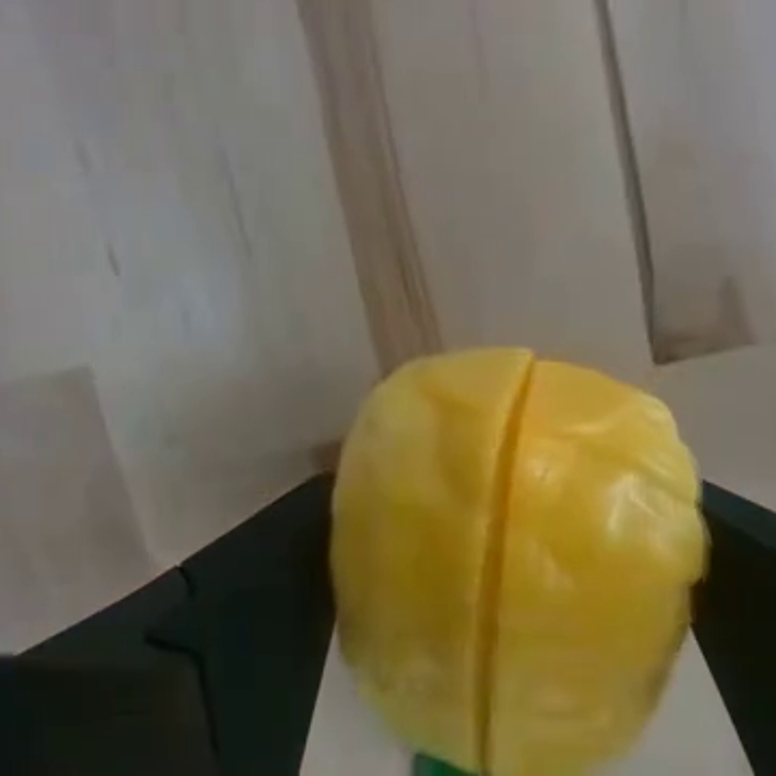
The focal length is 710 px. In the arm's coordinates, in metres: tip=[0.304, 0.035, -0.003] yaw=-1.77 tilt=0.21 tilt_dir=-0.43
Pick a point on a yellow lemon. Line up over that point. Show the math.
Yellow lemon: pixel (514, 563)
Going straight down, the gripper lands at: (526, 505)
Offset right in the image ≈ -0.005 m
Offset up in the image ≈ 0.004 m
Image right, in the arm's axes = (cos(yaw), sin(yaw)) = (cos(-1.77), sin(-1.77)) = (-0.198, -0.980)
Image up, in the arm's axes = (-sin(yaw), cos(yaw)) = (0.980, -0.198)
Move = offset right · image right + offset up · image up = -0.005 · (-0.198, -0.980) + 0.004 · (0.980, -0.198) = (0.005, 0.004) m
New position = tip + move = (0.304, 0.035) + (0.005, 0.004) = (0.309, 0.039) m
Distance to move = √(0.005² + 0.004²) = 0.006 m
Already lined up (within 0.02 m)? 0.006 < 0.02, so yes
